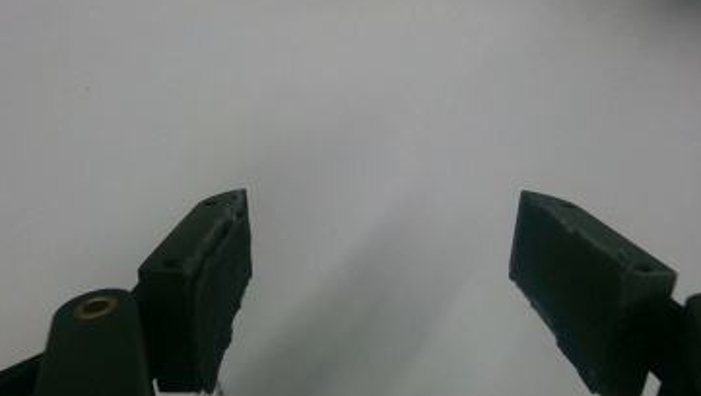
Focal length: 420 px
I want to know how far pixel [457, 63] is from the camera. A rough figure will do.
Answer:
I'd say 24 cm.
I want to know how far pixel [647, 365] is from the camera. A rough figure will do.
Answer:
I'd say 7 cm.
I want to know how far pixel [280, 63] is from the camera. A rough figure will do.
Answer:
I'd say 23 cm.
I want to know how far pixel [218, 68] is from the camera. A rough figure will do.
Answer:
I'd say 22 cm.
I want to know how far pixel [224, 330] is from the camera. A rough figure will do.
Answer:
I'd say 8 cm.
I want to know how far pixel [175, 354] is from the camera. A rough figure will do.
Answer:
I'd say 7 cm.
